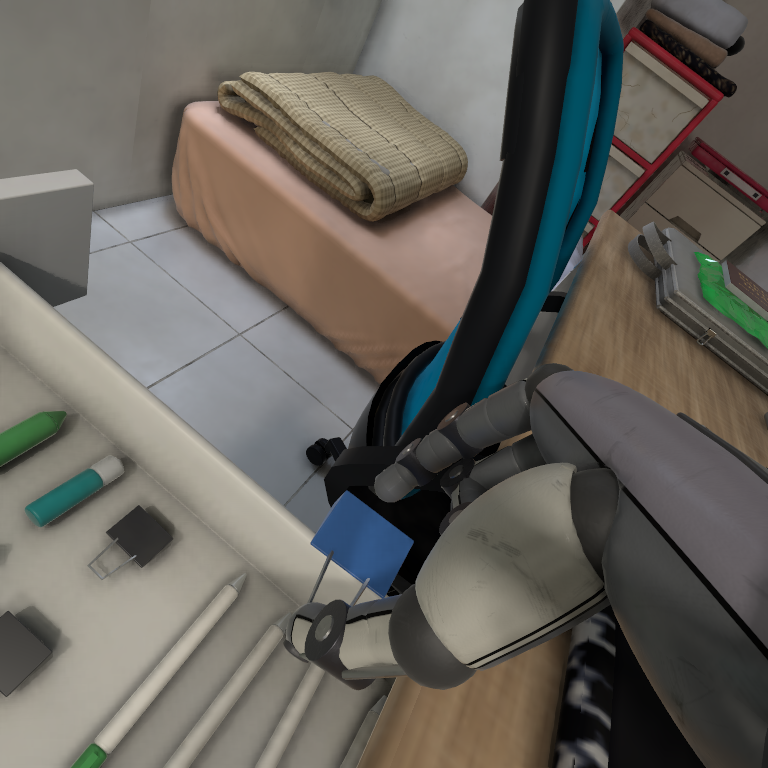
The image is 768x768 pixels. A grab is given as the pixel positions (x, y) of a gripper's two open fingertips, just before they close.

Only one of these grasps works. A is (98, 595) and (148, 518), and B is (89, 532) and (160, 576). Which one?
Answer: B

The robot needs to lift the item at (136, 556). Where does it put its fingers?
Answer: [[93, 518], [159, 583]]

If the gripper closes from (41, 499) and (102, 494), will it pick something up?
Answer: No

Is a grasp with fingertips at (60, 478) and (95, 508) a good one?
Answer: Yes

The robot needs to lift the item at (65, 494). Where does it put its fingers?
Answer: [[55, 472], [100, 515]]

